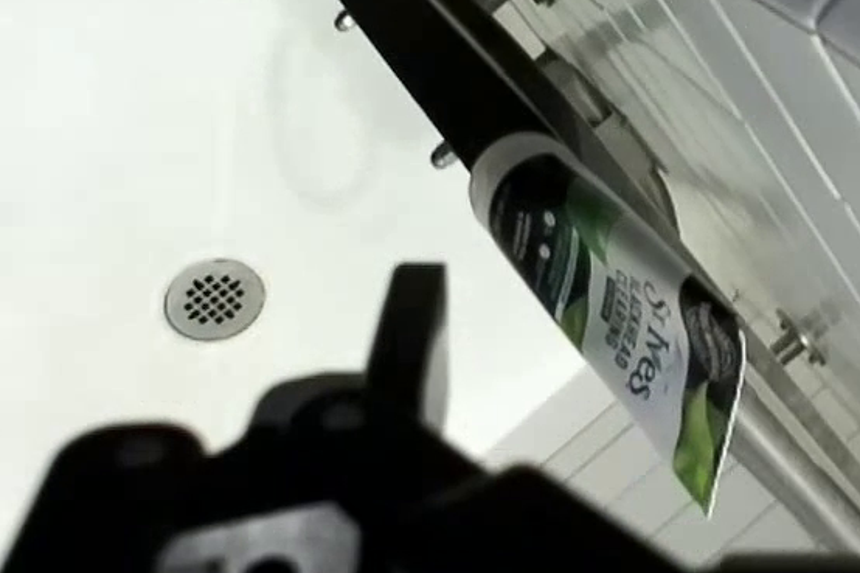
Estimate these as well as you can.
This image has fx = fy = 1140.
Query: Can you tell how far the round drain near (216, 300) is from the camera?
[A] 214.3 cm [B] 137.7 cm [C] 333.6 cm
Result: B
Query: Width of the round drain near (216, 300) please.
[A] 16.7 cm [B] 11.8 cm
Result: B
